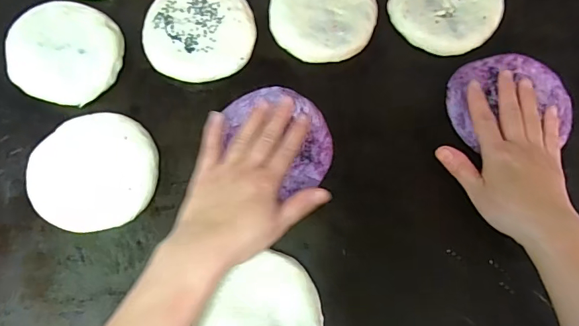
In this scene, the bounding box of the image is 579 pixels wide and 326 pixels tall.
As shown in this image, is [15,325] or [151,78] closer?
[15,325]

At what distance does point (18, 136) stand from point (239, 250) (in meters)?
0.275

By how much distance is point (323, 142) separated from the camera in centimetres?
42.7

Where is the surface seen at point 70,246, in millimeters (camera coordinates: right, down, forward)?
(-206, 80, 413)

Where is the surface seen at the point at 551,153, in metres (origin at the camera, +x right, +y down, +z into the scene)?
(0.250, -0.009, 0.403)

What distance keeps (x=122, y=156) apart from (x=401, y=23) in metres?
0.322

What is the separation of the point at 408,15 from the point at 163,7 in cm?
26.2

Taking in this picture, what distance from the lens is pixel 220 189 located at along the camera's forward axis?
36.7 centimetres

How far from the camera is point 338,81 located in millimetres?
470

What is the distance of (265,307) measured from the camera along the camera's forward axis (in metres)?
0.373

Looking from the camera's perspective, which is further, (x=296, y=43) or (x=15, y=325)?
(x=296, y=43)

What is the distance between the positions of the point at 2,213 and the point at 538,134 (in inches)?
20.66

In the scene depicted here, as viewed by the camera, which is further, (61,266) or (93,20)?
(93,20)

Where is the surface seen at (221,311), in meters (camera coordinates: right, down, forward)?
(-0.058, 0.129, 0.370)

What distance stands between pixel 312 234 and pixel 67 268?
0.233 m

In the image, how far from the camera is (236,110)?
43.8 cm

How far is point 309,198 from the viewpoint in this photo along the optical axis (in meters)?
0.382

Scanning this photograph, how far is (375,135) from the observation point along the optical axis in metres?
0.447

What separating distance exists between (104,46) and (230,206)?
0.779 ft

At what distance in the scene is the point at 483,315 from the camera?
1.272ft

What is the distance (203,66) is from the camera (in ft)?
1.525
